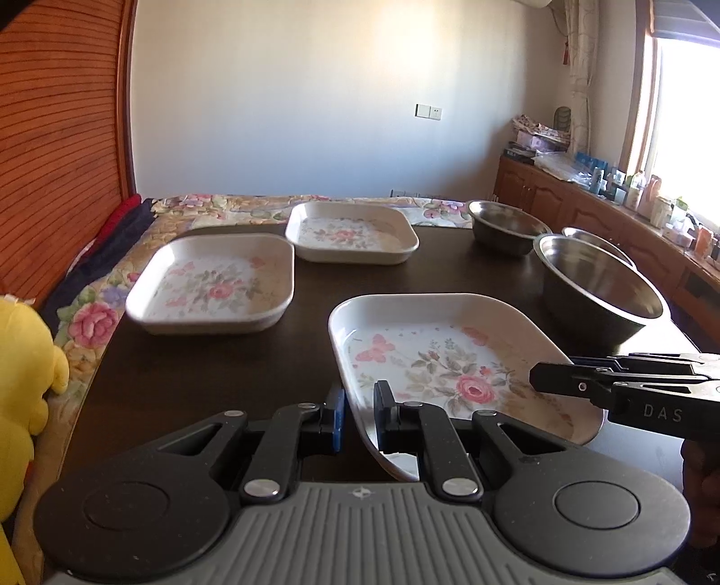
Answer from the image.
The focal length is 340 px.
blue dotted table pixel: no blue dotted table in view
pixel of the floral plate: (x=449, y=359)
depth reading for the point at (x=181, y=483): 0.057m
Euclidean distance the point at (x=148, y=100) to the point at (x=302, y=51): 0.988m
big steel bowl visible: yes
pixel of the dark table: (x=216, y=373)
